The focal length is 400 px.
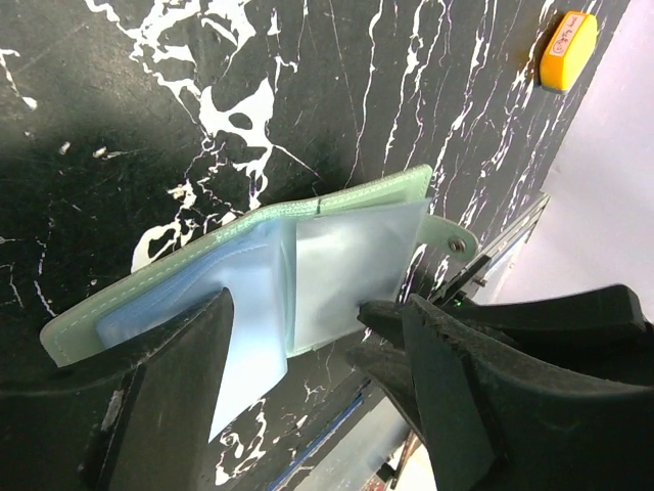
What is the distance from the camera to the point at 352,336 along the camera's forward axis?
0.29 m

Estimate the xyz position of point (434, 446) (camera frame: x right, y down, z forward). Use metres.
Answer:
(0.030, 0.052, 0.105)

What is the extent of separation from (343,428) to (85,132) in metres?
0.38

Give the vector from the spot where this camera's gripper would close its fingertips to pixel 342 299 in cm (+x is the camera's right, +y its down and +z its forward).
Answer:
(1.4, 0.7, 5.4)

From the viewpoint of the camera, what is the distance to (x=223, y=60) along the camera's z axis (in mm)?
110

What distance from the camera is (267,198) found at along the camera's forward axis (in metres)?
0.15

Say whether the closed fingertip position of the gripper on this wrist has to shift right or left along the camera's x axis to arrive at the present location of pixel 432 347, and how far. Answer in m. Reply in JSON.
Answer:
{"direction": "right", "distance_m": 0.032}

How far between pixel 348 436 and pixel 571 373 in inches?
15.94

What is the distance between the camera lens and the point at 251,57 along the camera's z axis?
0.380ft

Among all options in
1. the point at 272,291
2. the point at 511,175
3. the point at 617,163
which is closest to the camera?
the point at 272,291

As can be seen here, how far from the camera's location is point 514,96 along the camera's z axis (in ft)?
0.97

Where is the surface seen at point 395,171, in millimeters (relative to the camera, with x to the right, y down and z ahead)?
(41, -41, 216)

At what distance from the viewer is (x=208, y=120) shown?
0.380ft

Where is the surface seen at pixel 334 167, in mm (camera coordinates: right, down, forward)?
(7, -35, 173)

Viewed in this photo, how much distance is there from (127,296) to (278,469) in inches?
10.17

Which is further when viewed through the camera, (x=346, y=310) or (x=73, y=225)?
(x=346, y=310)

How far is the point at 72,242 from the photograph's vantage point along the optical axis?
104 mm

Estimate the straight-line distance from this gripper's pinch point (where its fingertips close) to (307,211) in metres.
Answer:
0.03

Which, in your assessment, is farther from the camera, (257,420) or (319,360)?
(319,360)

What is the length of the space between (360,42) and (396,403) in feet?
0.54

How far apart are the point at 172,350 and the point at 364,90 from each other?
4.87 inches

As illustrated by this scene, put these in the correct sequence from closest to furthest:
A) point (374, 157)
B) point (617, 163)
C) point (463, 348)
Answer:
point (463, 348) < point (374, 157) < point (617, 163)

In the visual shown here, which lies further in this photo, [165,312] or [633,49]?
[633,49]

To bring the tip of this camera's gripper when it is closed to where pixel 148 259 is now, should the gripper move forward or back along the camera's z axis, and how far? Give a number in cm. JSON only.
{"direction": "back", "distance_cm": 2.5}

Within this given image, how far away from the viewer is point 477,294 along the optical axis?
1.897ft

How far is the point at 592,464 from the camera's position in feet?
0.16

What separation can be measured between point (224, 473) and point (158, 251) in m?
0.18
